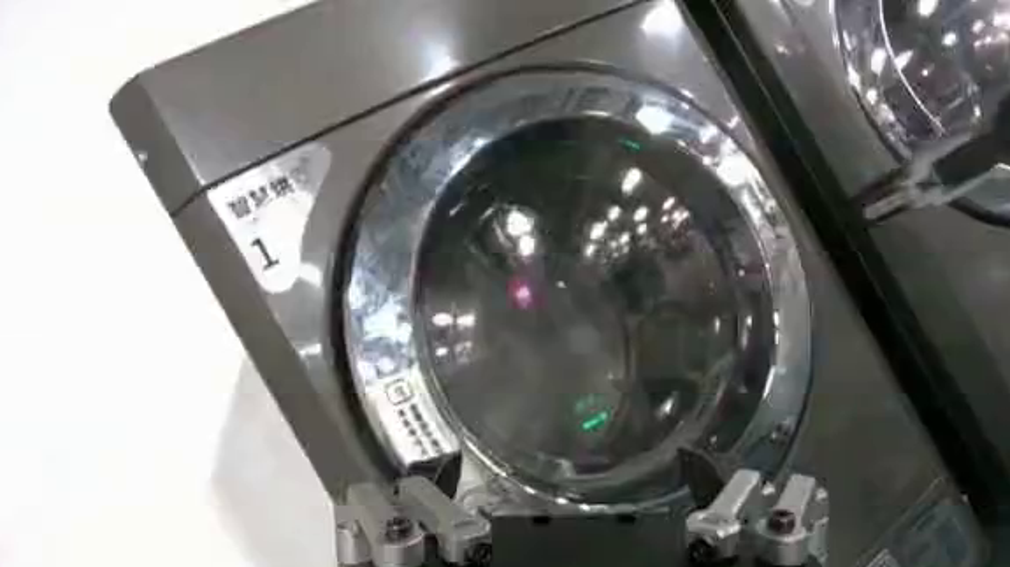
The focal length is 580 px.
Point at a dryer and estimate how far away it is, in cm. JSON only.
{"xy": [468, 183], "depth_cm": 62.5}
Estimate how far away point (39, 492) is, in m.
1.040
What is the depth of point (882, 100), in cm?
80.9
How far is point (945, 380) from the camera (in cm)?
80.6
